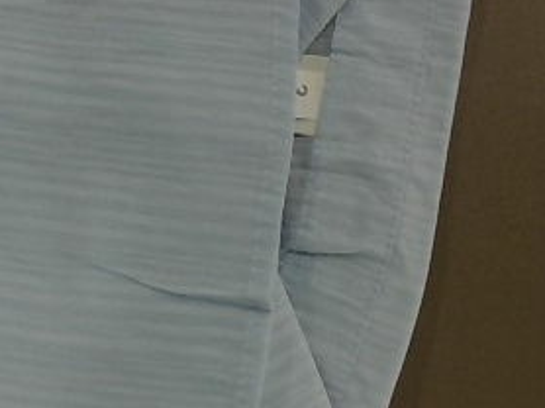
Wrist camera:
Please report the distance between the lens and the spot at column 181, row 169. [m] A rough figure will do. 0.28 metres
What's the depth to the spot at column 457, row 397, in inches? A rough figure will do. 11 inches
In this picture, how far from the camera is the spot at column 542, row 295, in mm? 279 millimetres
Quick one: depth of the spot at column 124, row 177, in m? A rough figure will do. 0.28 metres
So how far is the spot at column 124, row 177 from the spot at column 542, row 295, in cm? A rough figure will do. 13 centimetres
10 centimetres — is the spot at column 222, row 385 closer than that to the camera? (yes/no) no
